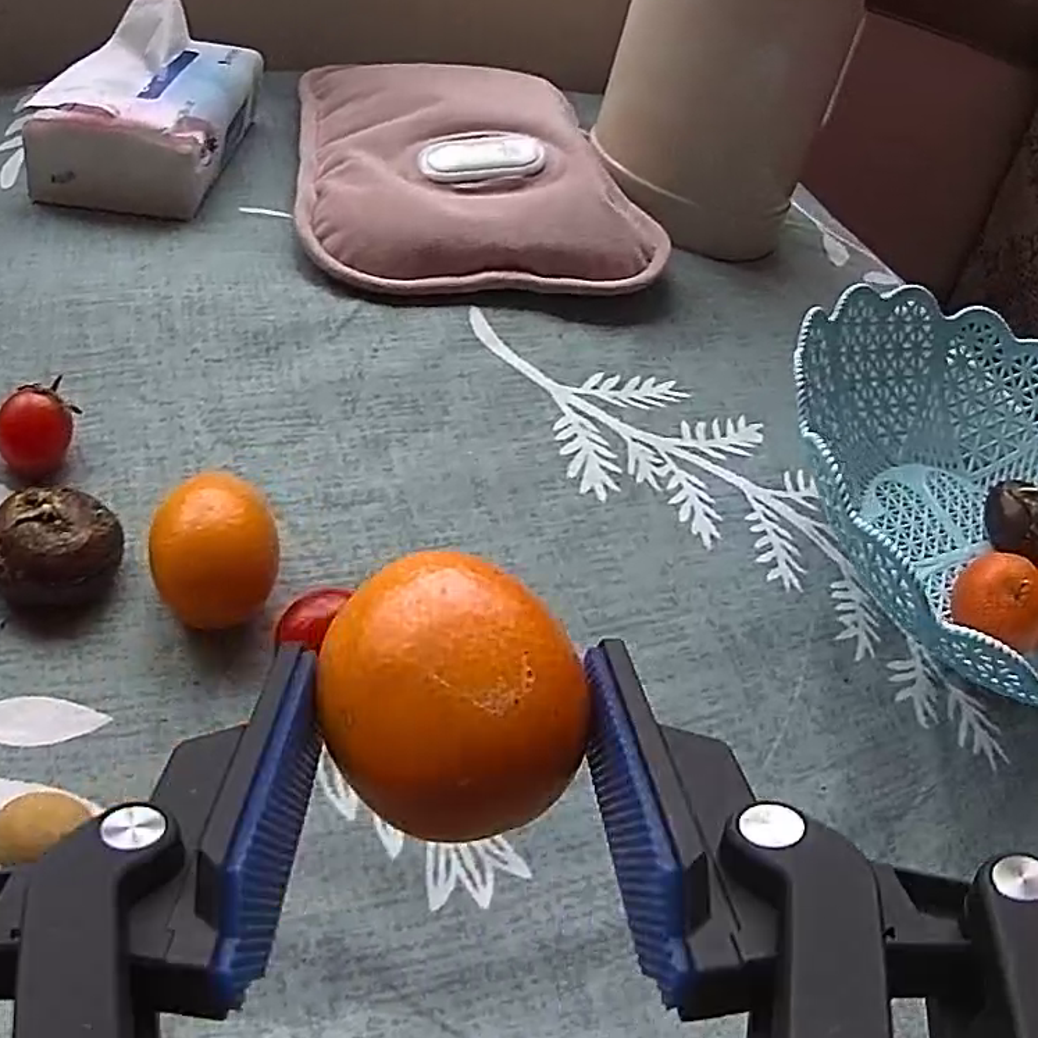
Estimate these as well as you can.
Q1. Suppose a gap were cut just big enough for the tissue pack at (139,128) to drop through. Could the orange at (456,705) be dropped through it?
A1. yes

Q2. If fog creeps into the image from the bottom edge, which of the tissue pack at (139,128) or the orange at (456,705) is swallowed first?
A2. the orange

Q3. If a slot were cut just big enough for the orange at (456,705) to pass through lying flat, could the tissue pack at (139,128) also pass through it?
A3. no

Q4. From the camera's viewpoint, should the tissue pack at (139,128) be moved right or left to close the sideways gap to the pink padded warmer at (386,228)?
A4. right

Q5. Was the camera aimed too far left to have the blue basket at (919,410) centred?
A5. yes

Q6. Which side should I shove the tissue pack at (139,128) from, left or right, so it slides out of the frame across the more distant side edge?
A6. left

